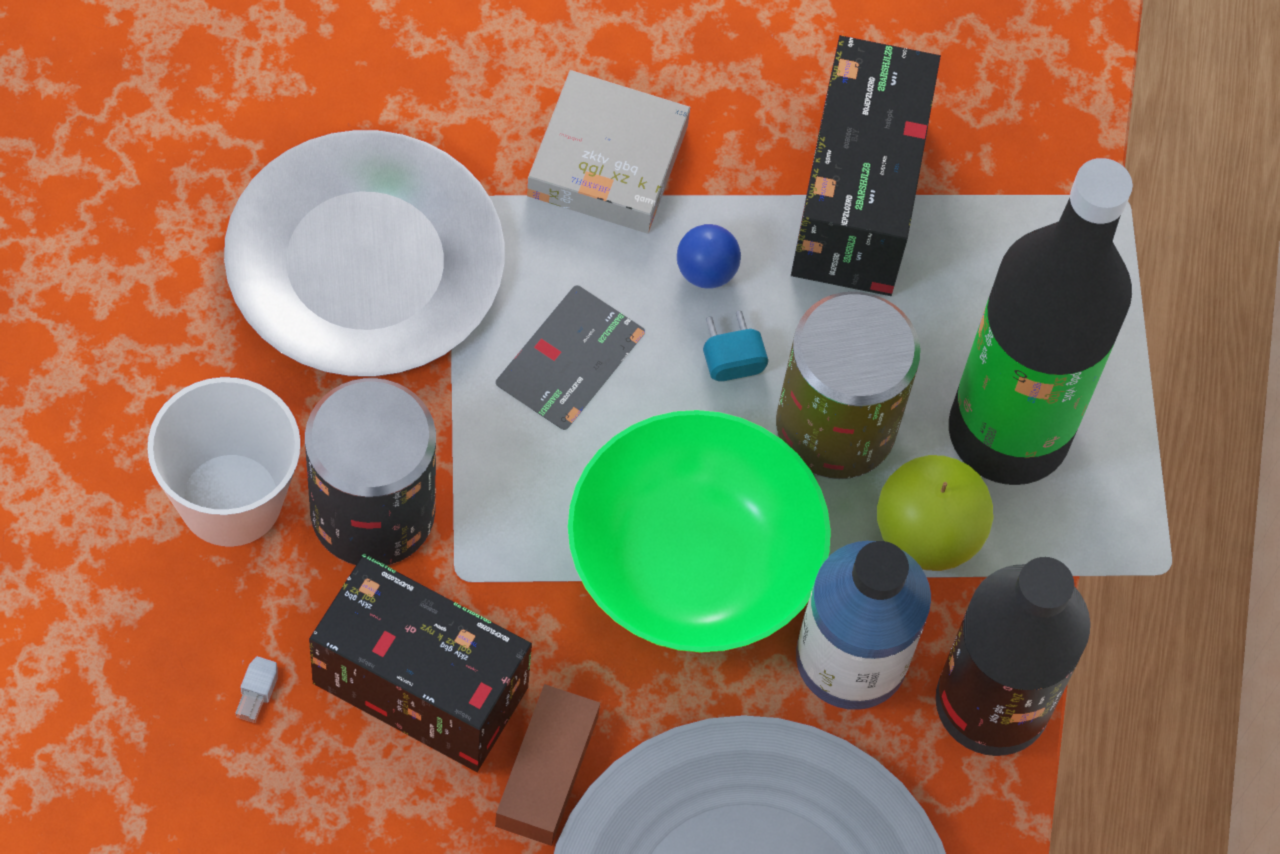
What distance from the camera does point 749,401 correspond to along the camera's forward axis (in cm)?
198.0

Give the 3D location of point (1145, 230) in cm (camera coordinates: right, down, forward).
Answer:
(45.9, -17.8, 294.8)

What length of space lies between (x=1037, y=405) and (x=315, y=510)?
1.383 ft

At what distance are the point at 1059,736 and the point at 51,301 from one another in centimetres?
66.2

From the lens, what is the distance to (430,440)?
6.021ft

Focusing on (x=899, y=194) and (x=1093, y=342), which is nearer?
(x=1093, y=342)

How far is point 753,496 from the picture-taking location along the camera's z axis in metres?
1.94

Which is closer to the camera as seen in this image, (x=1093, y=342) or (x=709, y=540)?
(x=1093, y=342)

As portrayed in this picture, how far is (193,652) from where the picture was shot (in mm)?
1888

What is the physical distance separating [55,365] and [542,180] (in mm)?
318

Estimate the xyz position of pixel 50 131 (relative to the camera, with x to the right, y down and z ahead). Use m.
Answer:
(-0.369, -0.185, 2.031)

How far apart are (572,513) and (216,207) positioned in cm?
31.7

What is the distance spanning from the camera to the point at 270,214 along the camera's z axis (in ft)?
6.57

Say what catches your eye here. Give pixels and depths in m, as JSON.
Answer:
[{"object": "card", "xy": [570, 357], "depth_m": 1.984}, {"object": "plate", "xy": [364, 253], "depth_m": 2.002}]

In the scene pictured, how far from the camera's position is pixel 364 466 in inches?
71.84

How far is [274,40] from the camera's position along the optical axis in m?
2.07

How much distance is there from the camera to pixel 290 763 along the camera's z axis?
186.2 cm
